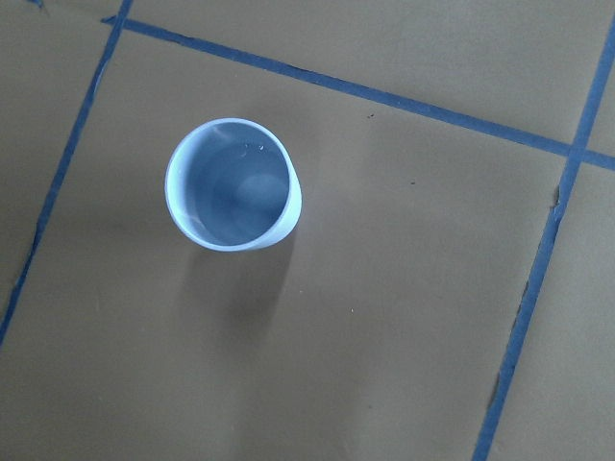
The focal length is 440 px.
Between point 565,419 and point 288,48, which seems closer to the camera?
point 565,419

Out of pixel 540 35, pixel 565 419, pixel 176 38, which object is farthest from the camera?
pixel 176 38

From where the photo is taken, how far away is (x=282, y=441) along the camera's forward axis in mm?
344

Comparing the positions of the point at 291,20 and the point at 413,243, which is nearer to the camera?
the point at 413,243

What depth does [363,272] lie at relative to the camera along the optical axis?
349 millimetres

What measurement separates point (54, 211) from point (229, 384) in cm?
21.3

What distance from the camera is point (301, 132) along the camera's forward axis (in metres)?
0.367

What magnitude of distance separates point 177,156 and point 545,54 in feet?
0.959

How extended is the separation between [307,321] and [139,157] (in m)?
0.199

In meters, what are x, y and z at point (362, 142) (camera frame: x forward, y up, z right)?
(0.359, 0.070, 0.044)

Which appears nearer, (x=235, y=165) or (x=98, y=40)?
(x=235, y=165)

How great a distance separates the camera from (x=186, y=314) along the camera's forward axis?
36.3 centimetres

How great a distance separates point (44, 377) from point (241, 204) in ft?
0.733

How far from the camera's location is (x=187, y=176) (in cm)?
28.9

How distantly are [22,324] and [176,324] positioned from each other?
0.453 feet

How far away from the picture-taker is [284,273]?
1.171 ft

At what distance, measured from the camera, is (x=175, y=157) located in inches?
10.52

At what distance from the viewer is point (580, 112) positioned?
0.340m

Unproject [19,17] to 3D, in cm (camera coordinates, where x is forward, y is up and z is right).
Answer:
(41.0, 19.7, -26.8)

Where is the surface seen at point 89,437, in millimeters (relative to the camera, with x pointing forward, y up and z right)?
(363, -171, -179)

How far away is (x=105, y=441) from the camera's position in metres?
0.361

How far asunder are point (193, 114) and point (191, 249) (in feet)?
0.377

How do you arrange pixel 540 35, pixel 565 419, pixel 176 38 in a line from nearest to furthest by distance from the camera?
1. pixel 565 419
2. pixel 540 35
3. pixel 176 38
